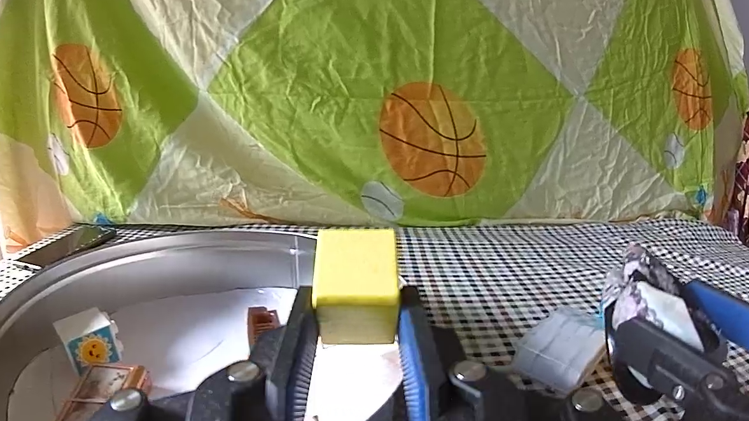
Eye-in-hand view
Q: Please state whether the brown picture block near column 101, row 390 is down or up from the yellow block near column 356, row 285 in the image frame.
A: down
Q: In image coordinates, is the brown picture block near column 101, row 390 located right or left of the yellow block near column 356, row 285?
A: left
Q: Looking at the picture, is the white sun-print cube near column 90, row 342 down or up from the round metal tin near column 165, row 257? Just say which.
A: down
